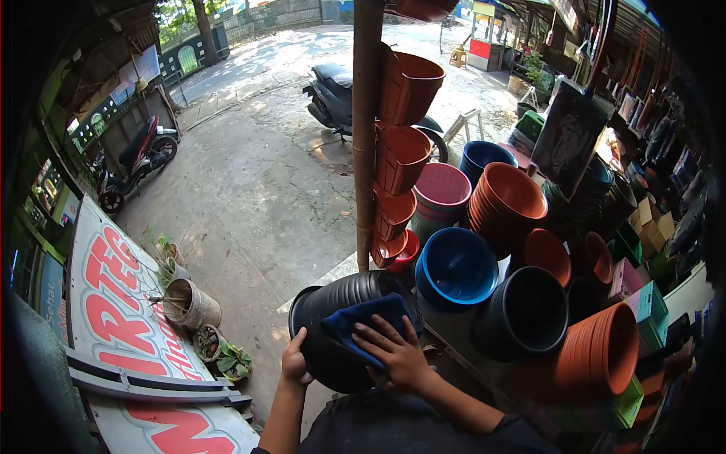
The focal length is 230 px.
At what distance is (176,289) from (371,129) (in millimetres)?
1655

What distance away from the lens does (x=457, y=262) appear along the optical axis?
88.1 cm

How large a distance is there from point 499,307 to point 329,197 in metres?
1.69

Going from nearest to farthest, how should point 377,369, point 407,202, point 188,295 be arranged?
point 377,369 < point 407,202 < point 188,295

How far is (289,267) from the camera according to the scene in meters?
1.64

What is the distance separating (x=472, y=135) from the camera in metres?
2.59

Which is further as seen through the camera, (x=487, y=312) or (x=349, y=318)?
(x=487, y=312)

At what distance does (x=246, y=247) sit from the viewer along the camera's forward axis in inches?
68.30

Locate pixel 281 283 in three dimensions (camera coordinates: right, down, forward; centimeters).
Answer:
(-58.9, 38.4, 155.7)

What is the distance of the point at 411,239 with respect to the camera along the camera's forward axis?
1.02 metres

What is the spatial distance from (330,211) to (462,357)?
149.5cm

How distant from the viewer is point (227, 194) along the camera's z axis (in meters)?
2.07

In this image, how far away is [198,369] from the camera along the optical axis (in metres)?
0.95

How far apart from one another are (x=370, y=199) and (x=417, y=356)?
403mm

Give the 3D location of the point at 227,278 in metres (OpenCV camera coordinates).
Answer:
(-1.048, 0.368, 1.531)

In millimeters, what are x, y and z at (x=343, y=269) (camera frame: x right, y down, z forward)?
(-148, 283, 1642)

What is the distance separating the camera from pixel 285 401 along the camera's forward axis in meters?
0.35

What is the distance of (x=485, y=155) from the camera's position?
1064 millimetres

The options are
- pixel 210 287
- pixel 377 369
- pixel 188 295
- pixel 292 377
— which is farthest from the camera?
pixel 210 287

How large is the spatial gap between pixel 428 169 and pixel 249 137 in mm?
2575

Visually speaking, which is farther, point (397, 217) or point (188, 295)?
point (188, 295)

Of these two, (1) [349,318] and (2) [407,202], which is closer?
(1) [349,318]

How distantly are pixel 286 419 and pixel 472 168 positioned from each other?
3.837ft
